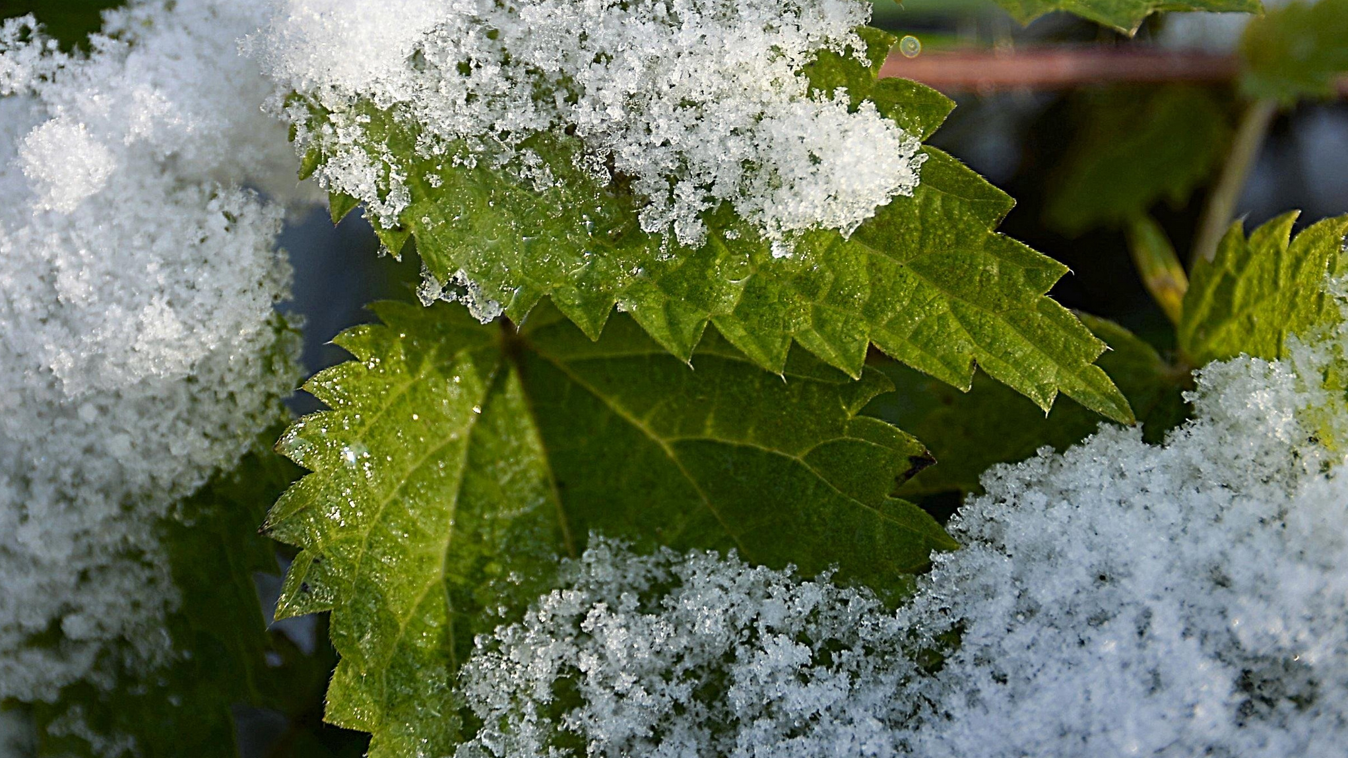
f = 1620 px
How far should the jaws open to grab the green plant stem at (1232, 178)? Reply in plain English.
The span of the green plant stem at (1232, 178) from edge to edge is 2 mm.

Guess how far the snow-covered leaf at (545, 482) is from the lens. Reply in plain English.
From the viewpoint of this photo, the snow-covered leaf at (545, 482) is 94 mm away.

Estimate how far from the lens the green plant stem at (1232, 178) is. Reply in plain English.
The picture puts the green plant stem at (1232, 178) at a depth of 135 mm.

Camera-to-thin twig at (1164, 69) range? Reply in plain English.
The distance between the lens and the thin twig at (1164, 69) is 130 mm.

